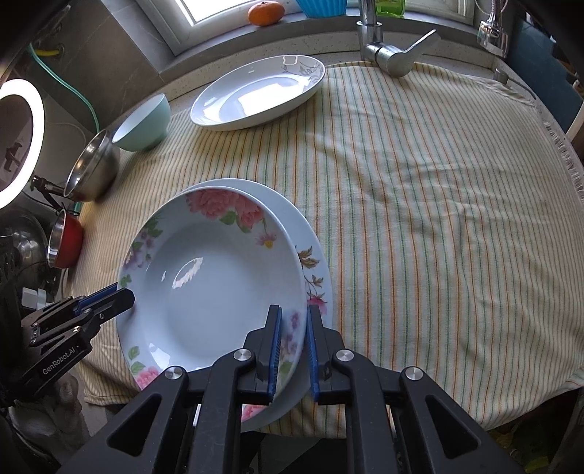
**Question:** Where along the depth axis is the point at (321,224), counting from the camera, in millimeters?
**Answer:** About 173 mm.

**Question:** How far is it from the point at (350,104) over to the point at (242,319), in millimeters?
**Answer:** About 237 mm.

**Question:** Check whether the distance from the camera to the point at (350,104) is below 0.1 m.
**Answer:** No.

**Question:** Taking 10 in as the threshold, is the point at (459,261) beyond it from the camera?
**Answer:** No.

